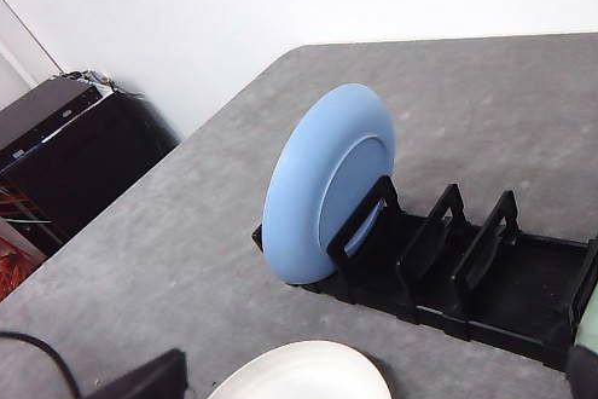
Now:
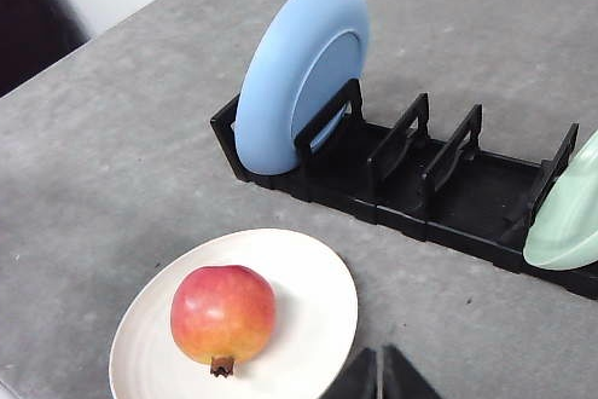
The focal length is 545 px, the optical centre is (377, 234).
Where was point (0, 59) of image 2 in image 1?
[106, 173]
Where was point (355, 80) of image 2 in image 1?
[386, 177]
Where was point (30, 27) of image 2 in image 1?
[129, 141]
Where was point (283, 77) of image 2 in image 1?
[301, 198]
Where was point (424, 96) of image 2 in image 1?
[453, 186]
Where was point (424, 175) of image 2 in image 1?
[453, 277]
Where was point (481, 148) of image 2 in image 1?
[522, 230]
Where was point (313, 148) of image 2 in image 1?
[349, 251]
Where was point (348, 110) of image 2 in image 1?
[385, 205]
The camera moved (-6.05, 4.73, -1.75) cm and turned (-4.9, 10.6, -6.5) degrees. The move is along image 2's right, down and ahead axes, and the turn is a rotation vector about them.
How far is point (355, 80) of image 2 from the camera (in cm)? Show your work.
In image 1: (386, 177)
Lens distortion: small
With the camera's turn undone = (386, 177) rotated by (4.9, -10.6, 6.5) degrees = (293, 124)
Shift in x = 293 − 355 = -62 px
Pixels from centre = 293 − 377 = -84 px
Depth = (focal length × move right − pixels from centre × move ahead) / shift = (545 × (-6.05) − (-84) × (-1.75)) / (-62) = (-3297.25 − 147) / (-62) = -3444.25 / (-62) = 55.6 cm
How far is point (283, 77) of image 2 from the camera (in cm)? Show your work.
In image 1: (301, 198)
Lens distortion: small
With the camera's turn undone = (301, 198) rotated by (4.9, -10.6, 6.5) degrees = (201, 133)
Shift in x = 201 − 283 = -82 px
Pixels from centre = 201 − 377 = -176 px
Depth = (focal length × move right − pixels from centre × move ahead) / shift = (545 × (-6.05) − (-176) × (-1.75)) / (-82) = (-3297.25 − 308) / (-82) = -3605.25 / (-82) = 44.0 cm
